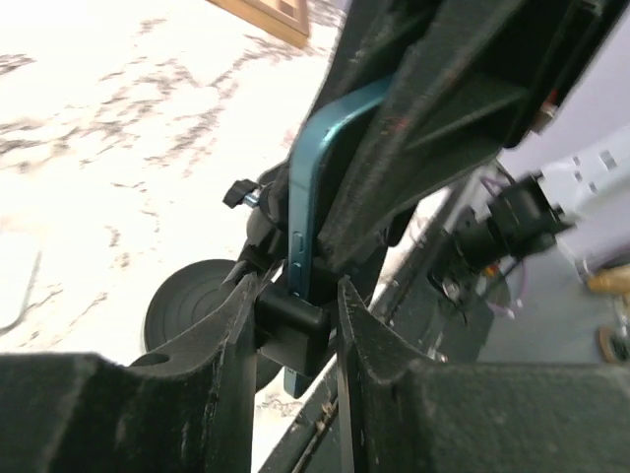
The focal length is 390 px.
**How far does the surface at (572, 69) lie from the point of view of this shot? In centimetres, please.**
The surface at (572, 69) has a depth from the camera of 11.8 centimetres.

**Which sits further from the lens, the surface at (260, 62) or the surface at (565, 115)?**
For the surface at (565, 115) versus the surface at (260, 62), the deeper object is the surface at (565, 115).

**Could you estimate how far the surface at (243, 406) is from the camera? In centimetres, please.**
The surface at (243, 406) sits 9.9 centimetres from the camera.

